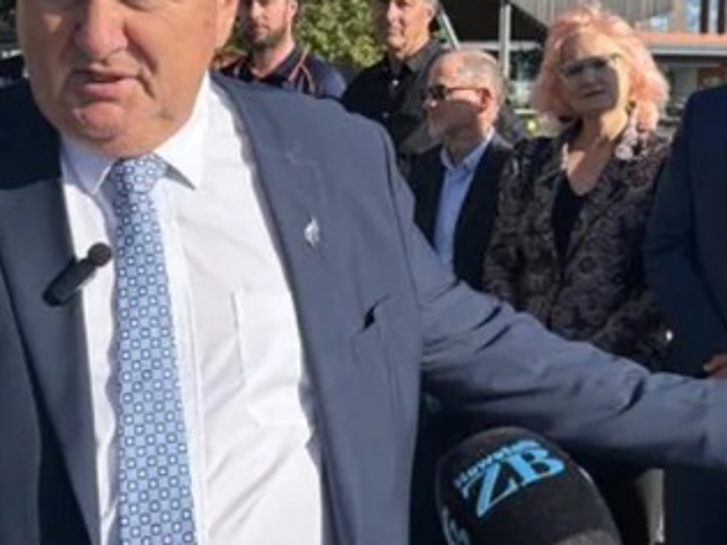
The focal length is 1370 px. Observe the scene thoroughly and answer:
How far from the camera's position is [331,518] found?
185 cm

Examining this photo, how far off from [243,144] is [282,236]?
0.17 meters

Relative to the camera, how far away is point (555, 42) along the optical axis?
446 cm

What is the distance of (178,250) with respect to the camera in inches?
71.3

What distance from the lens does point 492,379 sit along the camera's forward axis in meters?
2.03

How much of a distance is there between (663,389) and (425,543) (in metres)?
2.49

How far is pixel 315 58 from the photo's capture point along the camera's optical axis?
20.9 feet

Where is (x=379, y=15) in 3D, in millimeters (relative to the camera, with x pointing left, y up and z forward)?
(-69, 1092, 5789)

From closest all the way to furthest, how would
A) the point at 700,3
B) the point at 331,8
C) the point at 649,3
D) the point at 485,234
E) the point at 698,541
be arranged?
the point at 698,541 < the point at 485,234 < the point at 649,3 < the point at 331,8 < the point at 700,3

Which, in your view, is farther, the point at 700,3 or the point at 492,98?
the point at 700,3

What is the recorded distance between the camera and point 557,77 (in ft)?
14.3

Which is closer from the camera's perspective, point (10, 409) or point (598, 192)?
point (10, 409)

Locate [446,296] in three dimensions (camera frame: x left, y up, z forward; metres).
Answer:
(-0.13, -0.04, 2.07)

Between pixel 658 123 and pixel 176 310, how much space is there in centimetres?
302

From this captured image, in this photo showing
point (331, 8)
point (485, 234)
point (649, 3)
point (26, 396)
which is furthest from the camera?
point (331, 8)

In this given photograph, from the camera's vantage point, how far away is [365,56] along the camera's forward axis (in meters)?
27.5

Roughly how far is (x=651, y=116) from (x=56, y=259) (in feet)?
9.85

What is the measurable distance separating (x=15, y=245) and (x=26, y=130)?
0.60 ft

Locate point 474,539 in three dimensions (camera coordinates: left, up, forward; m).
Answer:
(-0.12, -0.30, 1.55)

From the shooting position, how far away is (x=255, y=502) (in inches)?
70.4

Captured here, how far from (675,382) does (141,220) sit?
83 centimetres

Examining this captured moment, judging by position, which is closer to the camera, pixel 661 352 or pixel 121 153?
pixel 121 153

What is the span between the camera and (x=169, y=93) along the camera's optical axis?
1.77m
